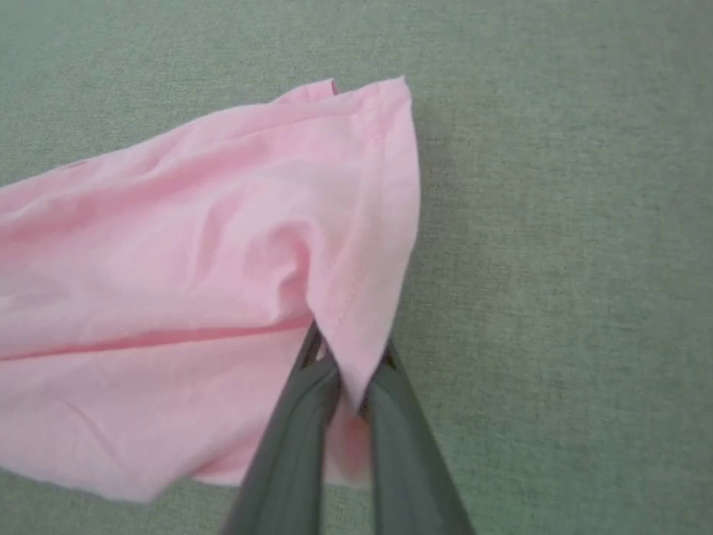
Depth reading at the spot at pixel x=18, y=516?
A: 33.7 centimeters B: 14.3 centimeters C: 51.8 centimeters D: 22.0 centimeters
B
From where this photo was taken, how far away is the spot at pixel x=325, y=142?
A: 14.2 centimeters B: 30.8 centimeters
A
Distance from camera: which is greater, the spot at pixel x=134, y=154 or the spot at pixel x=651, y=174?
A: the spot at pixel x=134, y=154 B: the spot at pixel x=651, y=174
A
